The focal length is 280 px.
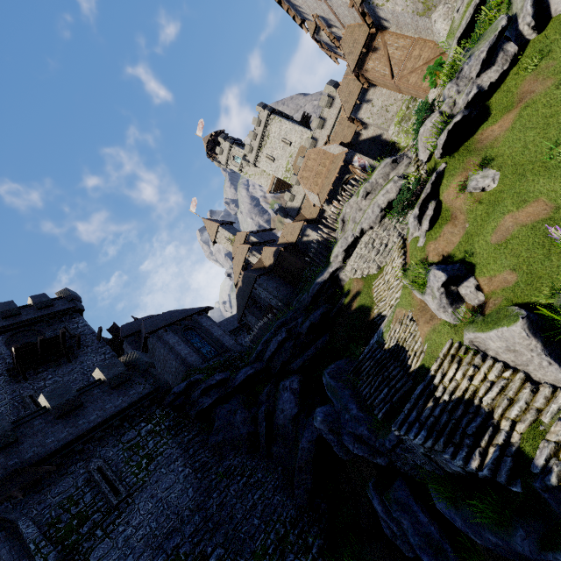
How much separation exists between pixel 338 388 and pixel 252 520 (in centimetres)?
831

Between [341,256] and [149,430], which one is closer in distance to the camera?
[149,430]

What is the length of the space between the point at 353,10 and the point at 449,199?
19439 mm

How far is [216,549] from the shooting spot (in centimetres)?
1350

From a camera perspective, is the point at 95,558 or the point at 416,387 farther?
the point at 95,558

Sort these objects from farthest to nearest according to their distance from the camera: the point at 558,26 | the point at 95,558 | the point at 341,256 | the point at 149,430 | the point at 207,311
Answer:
the point at 207,311
the point at 341,256
the point at 149,430
the point at 95,558
the point at 558,26

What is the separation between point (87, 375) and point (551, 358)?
30.0m

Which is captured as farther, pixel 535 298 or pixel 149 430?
pixel 149 430

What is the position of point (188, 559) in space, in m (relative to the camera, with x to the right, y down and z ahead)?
(-4.27, 12.88, 12.95)

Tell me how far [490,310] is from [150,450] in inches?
731

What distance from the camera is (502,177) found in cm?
1055

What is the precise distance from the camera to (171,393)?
62.4ft

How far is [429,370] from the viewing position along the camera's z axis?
434 inches

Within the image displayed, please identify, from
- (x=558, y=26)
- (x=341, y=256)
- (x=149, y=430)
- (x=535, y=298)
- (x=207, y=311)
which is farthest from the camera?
(x=207, y=311)

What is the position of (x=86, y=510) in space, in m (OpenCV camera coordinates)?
(-9.30, 11.02, 13.44)

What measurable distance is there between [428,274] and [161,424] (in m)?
17.7

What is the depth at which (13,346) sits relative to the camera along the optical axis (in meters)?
21.4

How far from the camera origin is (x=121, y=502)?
14.1 metres

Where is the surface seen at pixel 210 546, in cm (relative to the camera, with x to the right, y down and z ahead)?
(-336, 1283, 1352)

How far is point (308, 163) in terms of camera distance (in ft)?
102

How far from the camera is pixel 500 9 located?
42.5 feet

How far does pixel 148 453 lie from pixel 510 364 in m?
18.2

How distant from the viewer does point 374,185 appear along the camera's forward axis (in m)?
20.8
